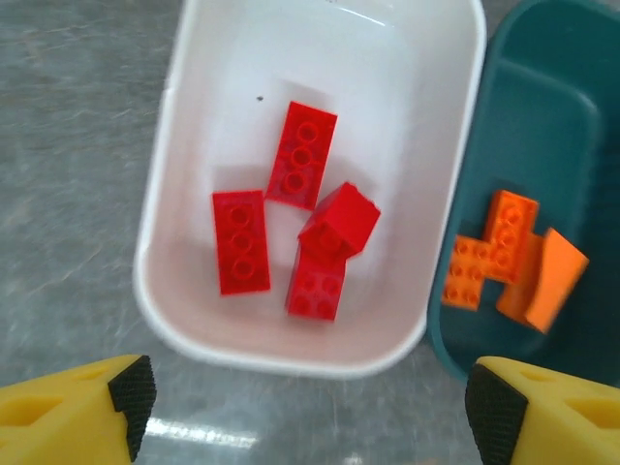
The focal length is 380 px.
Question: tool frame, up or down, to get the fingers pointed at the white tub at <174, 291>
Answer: Down

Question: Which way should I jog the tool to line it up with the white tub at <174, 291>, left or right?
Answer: Left

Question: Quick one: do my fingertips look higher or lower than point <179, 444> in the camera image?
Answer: Higher

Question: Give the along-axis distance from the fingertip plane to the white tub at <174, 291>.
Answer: 0.119 m

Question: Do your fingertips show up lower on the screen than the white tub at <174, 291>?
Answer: Yes

